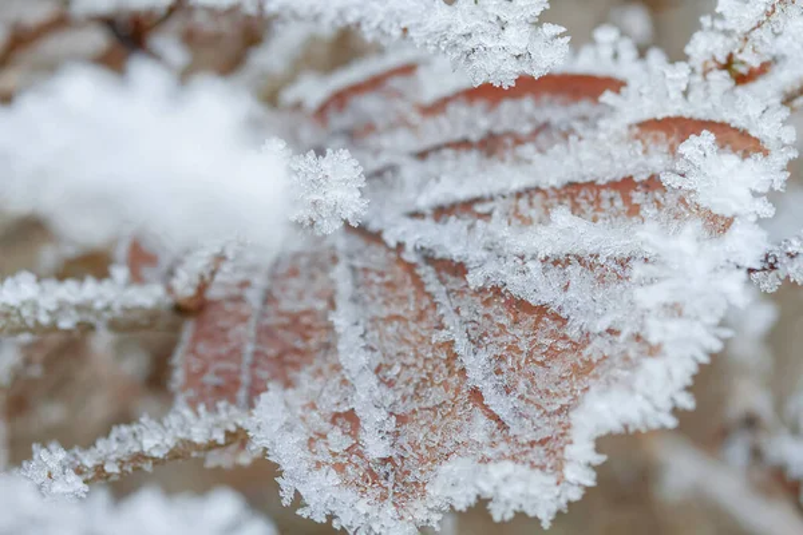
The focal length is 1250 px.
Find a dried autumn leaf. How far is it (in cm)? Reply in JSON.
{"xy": [481, 300], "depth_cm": 9.7}
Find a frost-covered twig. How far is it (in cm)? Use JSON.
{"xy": [137, 450], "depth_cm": 10.1}
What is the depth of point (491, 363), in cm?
9.5
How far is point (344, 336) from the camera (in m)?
0.103
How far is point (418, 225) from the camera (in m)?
0.105
